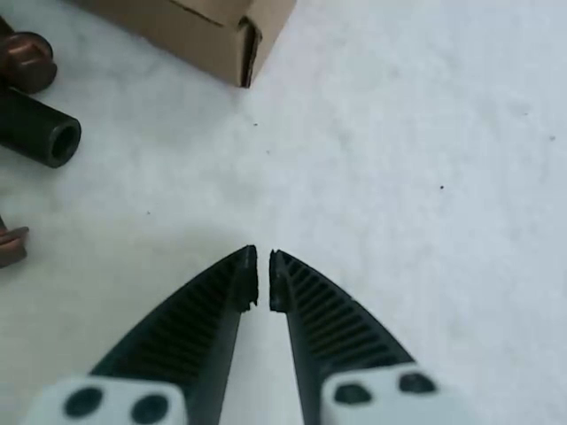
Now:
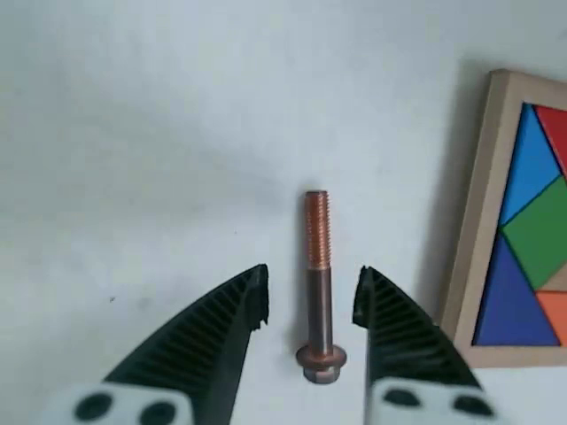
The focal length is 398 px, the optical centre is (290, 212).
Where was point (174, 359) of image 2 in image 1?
on the gripper
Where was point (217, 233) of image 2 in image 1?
out of view
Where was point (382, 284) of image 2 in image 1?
on the gripper
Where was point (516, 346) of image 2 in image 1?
out of view
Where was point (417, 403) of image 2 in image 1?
on the gripper
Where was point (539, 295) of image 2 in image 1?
out of view
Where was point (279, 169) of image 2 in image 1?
out of view
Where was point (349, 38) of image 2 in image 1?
out of view
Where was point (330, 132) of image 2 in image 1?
out of view
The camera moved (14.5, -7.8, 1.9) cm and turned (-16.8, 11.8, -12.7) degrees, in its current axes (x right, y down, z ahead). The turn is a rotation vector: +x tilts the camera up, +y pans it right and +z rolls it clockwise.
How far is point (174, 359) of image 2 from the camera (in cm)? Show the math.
Same point in image 1: it moves with the camera, so can't triangulate
Depth by eye ≈ 8.9 cm
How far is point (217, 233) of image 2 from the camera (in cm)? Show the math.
Same point in image 1: out of view, so can't triangulate
Depth by eye ≈ 16.1 cm
